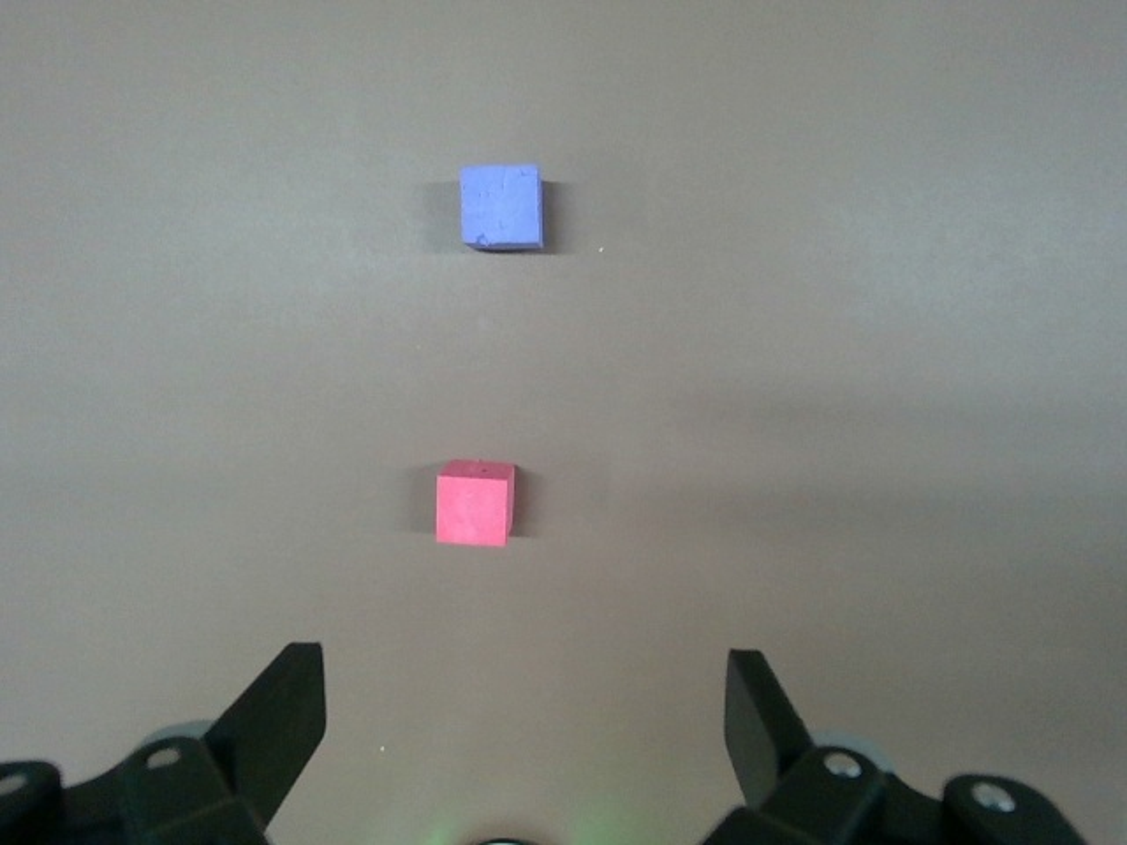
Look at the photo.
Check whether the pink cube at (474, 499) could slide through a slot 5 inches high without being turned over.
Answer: yes
